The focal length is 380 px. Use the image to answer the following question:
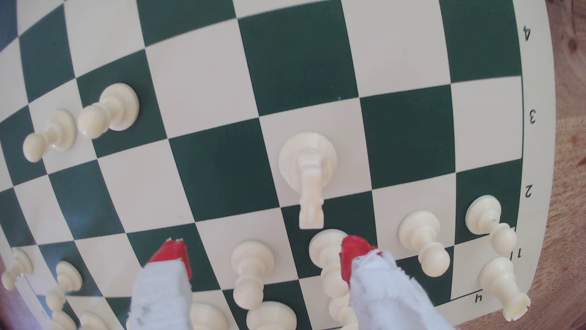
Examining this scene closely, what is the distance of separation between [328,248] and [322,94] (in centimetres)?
6.0

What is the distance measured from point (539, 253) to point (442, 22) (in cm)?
13.9

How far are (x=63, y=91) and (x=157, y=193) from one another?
6.5 cm

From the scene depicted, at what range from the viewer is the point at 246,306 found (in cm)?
13.2

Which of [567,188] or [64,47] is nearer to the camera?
[64,47]

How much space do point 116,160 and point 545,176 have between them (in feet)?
0.647

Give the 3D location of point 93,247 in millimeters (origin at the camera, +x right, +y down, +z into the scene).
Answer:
(-107, 37, 155)

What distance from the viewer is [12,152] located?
13.4cm

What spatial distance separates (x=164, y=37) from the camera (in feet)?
0.398

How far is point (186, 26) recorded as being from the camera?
12.0 centimetres

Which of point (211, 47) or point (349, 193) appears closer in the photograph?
point (211, 47)

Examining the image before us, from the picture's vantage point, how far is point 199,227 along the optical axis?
0.499 feet

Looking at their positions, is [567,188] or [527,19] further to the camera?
[567,188]

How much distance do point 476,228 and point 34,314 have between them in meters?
0.291

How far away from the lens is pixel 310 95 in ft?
0.436

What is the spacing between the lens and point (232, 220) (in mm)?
151

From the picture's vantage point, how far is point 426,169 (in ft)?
0.478

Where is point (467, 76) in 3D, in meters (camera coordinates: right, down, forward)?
(0.062, -0.037, 0.131)

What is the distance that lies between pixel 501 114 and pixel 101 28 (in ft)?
0.550

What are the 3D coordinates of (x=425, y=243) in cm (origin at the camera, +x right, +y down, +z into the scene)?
(4.7, 2.9, 14.4)

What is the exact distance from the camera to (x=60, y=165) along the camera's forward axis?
13.8 centimetres
